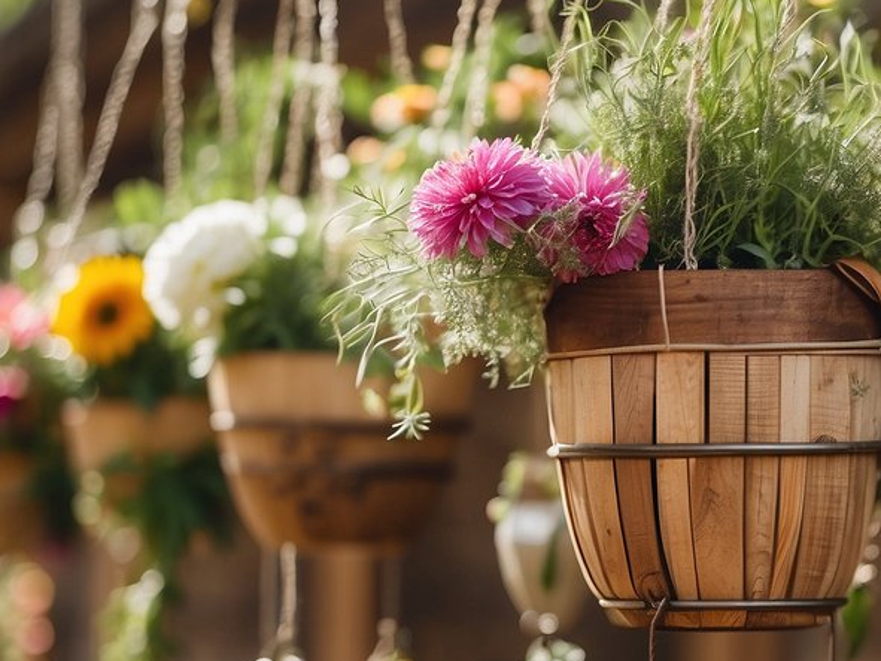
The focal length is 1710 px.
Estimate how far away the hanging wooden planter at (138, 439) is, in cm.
199.2
